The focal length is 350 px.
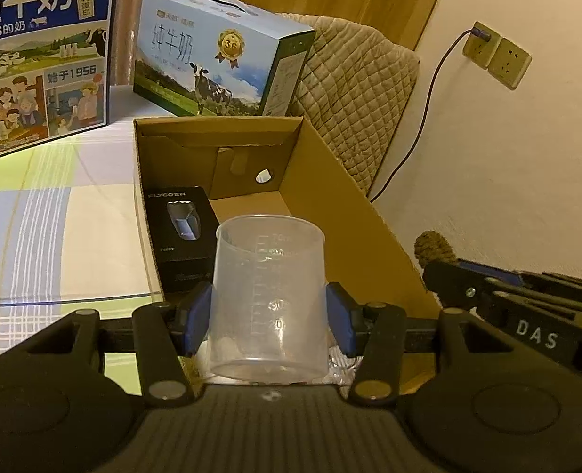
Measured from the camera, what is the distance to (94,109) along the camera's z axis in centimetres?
45.7

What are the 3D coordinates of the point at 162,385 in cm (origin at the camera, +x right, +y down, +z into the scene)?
(-2.5, 3.0, 6.3)

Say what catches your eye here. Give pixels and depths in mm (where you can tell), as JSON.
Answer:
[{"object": "clear plastic measuring cup", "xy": [269, 297]}, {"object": "checked tablecloth", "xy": [21, 225], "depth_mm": 338}, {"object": "black shaver box", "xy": [181, 230], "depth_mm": 342}, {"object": "milk cartons", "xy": [38, 56], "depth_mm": 325}, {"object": "open cardboard box", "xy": [342, 206], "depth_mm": 388}]

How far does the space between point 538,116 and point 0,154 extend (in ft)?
3.125

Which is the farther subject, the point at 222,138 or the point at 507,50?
the point at 507,50

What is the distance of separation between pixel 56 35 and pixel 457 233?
878 millimetres

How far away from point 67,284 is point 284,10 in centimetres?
61.0

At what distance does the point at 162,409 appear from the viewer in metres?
0.057

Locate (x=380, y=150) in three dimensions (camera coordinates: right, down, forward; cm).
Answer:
(24.2, -22.7, 90.2)

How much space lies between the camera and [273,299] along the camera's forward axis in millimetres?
133

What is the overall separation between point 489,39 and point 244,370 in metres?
0.806

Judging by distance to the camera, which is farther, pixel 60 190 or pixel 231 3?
pixel 231 3

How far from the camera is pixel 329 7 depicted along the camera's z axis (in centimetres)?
61.6

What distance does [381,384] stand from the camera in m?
0.066

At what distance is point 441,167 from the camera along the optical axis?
795mm

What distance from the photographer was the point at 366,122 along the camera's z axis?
0.823 m

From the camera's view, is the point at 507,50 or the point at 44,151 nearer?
the point at 44,151

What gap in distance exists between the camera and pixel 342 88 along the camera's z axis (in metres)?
0.726
